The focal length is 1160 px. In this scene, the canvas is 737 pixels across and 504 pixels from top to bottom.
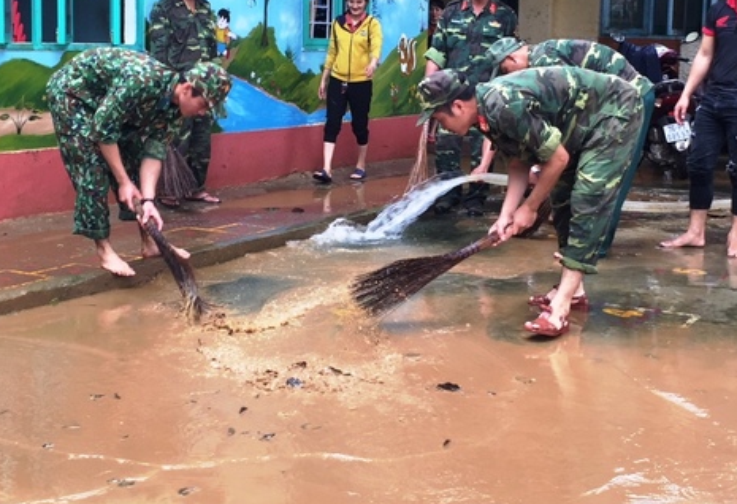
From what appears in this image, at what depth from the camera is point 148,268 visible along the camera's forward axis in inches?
256

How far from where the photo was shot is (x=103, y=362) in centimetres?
494

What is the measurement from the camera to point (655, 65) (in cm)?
1083

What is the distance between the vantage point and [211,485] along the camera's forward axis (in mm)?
3671

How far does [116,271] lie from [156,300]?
1.05ft

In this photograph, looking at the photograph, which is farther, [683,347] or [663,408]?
[683,347]

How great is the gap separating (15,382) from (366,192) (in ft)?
17.9

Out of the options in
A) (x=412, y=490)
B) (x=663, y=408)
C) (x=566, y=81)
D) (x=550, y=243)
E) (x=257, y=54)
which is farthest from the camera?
(x=257, y=54)

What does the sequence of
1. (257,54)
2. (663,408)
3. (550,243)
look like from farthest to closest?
1. (257,54)
2. (550,243)
3. (663,408)

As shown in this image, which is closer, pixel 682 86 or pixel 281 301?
pixel 281 301

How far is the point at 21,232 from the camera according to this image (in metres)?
7.60

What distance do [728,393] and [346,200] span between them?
5164 millimetres

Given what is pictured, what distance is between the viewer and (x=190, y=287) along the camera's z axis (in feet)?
18.8

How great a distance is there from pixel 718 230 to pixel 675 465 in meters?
4.79

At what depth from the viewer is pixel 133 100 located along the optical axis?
227 inches

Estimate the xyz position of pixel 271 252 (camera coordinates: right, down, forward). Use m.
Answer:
(-0.61, 0.00, 7.37)

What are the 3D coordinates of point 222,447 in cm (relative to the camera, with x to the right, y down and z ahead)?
(-50, 67, 399)

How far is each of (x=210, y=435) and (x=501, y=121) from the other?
180 centimetres

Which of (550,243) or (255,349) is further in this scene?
(550,243)

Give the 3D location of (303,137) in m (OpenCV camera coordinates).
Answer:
(-0.60, -1.06, 10.65)

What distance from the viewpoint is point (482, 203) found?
8931 millimetres

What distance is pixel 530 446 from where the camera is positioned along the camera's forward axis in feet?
13.3

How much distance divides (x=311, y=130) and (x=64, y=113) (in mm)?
4897
